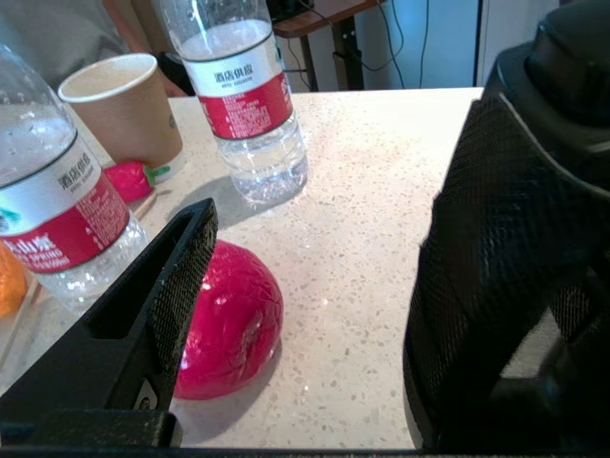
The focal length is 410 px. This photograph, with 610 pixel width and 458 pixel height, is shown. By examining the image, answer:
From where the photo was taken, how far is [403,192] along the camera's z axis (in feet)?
1.039

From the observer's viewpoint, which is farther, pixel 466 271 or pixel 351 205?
pixel 351 205

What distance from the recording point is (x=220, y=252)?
21.1 cm

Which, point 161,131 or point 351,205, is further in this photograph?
point 161,131

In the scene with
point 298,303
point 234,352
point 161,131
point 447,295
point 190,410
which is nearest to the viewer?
point 447,295

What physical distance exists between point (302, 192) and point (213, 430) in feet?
0.630

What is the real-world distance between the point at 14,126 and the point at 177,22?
0.364 feet

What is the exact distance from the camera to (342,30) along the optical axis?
1188 mm

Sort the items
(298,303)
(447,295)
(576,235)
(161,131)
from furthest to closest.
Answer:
(161,131), (298,303), (447,295), (576,235)

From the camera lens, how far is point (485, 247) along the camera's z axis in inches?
2.47

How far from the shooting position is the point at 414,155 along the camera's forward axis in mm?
347

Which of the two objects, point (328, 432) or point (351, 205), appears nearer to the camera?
point (328, 432)

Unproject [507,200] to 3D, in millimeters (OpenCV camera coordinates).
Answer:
(29, -4, 57)

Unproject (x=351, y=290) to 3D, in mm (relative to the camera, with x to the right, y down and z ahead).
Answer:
(30, 39, 261)

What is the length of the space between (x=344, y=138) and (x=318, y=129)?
3.6cm

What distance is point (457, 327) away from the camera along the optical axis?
75 millimetres

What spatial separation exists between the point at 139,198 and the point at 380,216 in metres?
0.208

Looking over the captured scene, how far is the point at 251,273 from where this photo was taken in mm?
208

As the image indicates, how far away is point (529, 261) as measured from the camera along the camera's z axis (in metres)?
0.057

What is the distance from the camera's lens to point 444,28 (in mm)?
1471

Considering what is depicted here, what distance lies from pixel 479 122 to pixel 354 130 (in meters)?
0.340

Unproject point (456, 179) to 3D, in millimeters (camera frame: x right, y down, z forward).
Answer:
(26, -9, 70)

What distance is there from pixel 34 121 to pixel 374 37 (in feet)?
5.205
